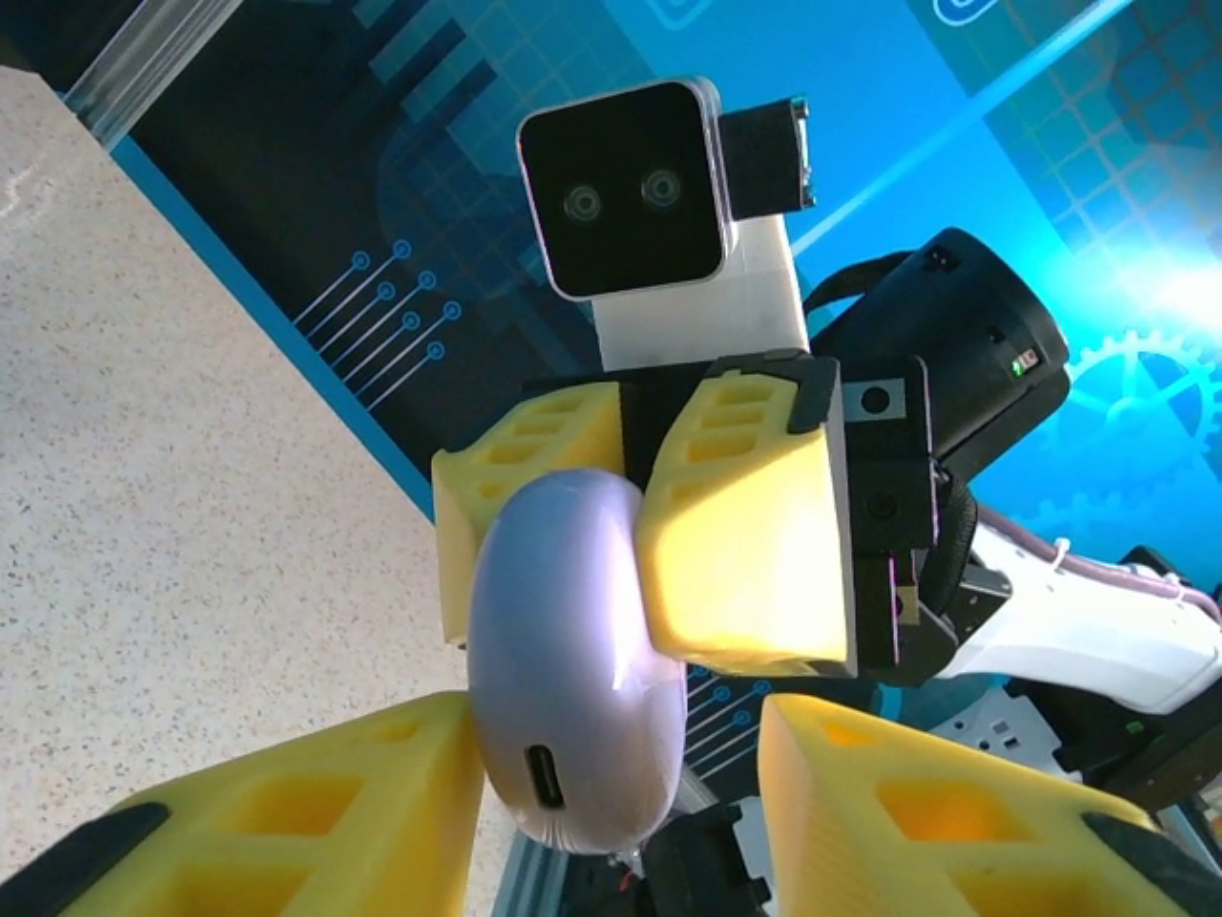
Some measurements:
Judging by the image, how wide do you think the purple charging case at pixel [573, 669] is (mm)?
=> 22mm
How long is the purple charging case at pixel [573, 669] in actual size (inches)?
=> 1.8in
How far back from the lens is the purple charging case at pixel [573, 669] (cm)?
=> 7.8cm
